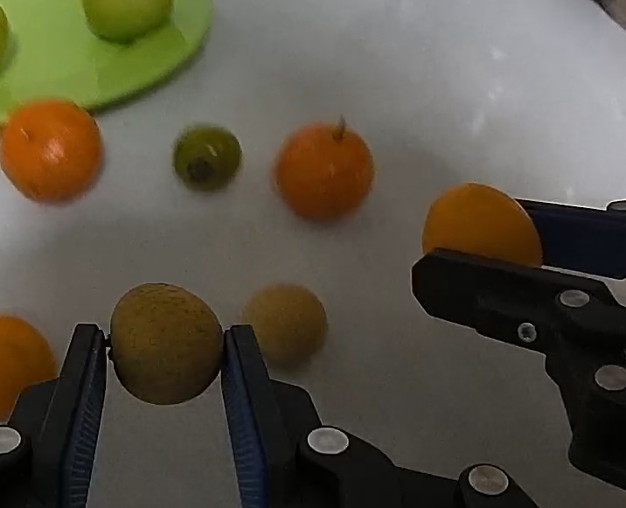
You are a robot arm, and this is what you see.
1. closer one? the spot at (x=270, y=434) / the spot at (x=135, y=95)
The spot at (x=270, y=434) is closer.
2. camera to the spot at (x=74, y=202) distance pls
It's roughly 202 millimetres from the lens.
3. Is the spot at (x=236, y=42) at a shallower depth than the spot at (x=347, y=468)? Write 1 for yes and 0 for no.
0
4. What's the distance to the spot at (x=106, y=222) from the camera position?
Depth: 201 millimetres.
